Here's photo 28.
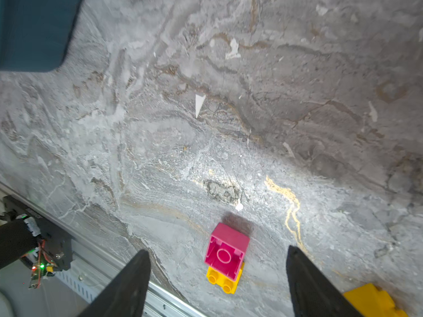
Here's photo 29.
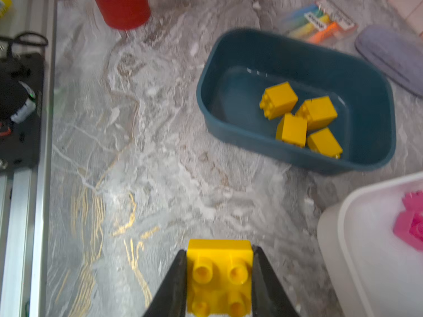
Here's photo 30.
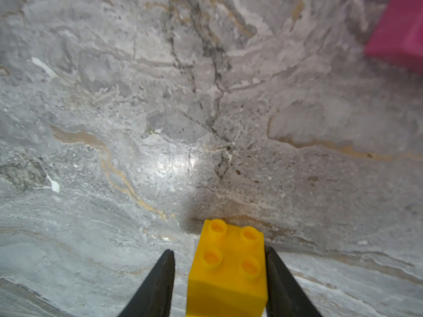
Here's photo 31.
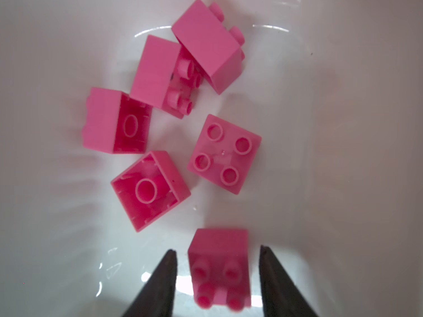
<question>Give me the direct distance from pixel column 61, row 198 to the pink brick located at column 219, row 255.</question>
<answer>~0.095 metres.</answer>
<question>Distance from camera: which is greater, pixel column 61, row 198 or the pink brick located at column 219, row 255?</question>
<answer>Pixel column 61, row 198.</answer>
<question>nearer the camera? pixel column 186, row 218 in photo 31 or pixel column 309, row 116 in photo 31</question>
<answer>Pixel column 309, row 116 in photo 31.</answer>
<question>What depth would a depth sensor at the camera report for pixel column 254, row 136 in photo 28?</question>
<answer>~0.150 metres.</answer>
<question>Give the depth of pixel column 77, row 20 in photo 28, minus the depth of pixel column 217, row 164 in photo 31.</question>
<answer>0.099 metres.</answer>
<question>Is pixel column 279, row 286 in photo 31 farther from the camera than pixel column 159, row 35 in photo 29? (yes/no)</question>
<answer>No.</answer>
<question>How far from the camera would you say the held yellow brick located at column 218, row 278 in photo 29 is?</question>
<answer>~0.086 metres.</answer>
